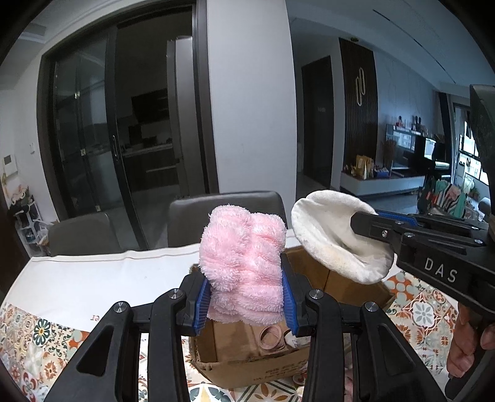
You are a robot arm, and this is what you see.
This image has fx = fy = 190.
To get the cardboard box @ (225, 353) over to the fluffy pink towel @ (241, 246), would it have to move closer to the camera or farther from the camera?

closer

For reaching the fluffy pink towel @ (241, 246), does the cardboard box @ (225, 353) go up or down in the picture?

up

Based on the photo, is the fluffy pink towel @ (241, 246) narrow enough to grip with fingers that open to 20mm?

nope

